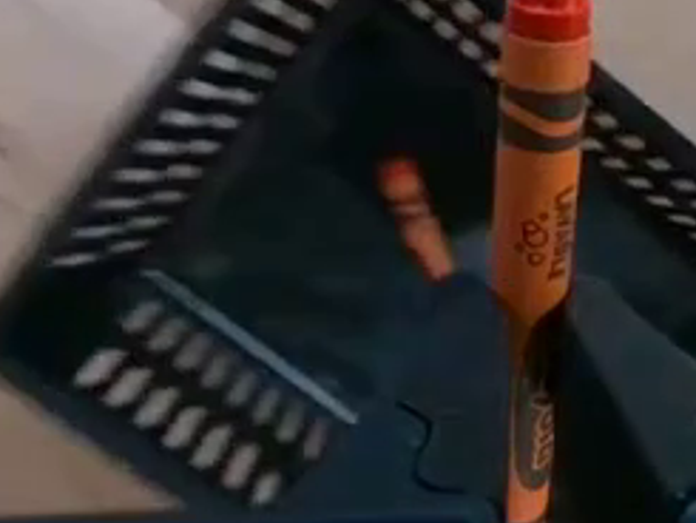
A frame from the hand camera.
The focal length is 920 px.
Depth ordering question: the orange crayon at pixel 538,163 in front of pixel 21,234 relative to the camera?
Options: No | Yes
=> Yes
Depth to pixel 623,424, please.
Options: 1.4 inches | 0.8 inches | 2.8 inches | 5.3 inches
=> 2.8 inches
Work out which of pixel 597,447 and pixel 288,61 is closer to the camera.
Options: pixel 288,61 | pixel 597,447
=> pixel 597,447
how far away is pixel 75,234 from the camera in this shot
Options: 21.9 inches | 6.9 inches | 12.3 inches
=> 6.9 inches
What's the distance to pixel 447,166 from the camera position?
Options: 8.6 inches | 4.0 inches | 0.9 inches | 1.9 inches
=> 8.6 inches
